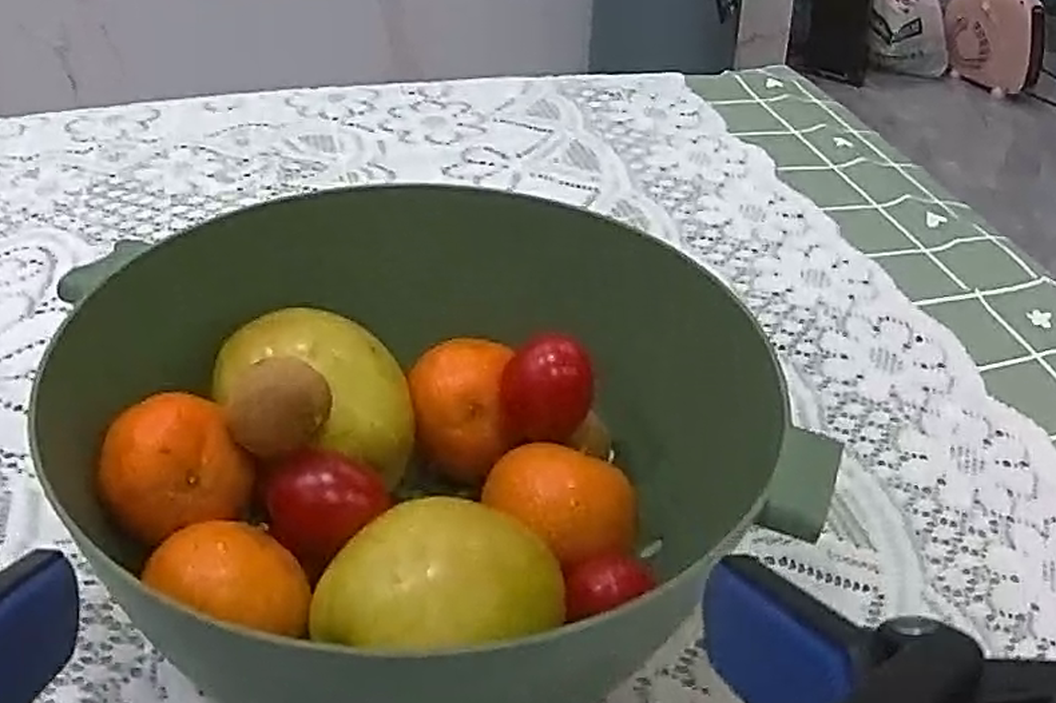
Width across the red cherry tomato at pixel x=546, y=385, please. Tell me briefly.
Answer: 2.8 cm, roughly.
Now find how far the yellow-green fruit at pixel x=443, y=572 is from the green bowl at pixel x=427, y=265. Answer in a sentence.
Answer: That's roughly 13.9 cm.
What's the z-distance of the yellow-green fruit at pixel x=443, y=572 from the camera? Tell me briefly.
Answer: About 22.7 cm.
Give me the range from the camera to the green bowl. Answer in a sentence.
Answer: It's roughly 34.2 cm from the lens.
